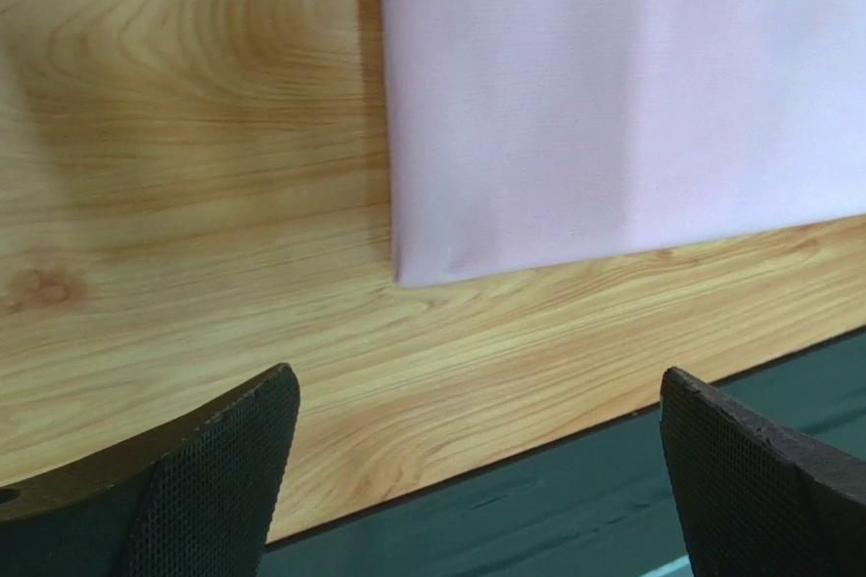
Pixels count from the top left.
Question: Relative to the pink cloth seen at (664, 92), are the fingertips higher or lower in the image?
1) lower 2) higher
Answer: 1

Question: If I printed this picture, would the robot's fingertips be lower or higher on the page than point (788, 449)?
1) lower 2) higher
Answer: 2

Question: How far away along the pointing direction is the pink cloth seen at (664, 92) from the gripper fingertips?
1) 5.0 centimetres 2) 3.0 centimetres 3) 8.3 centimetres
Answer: 3

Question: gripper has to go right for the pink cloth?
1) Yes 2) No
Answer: 1

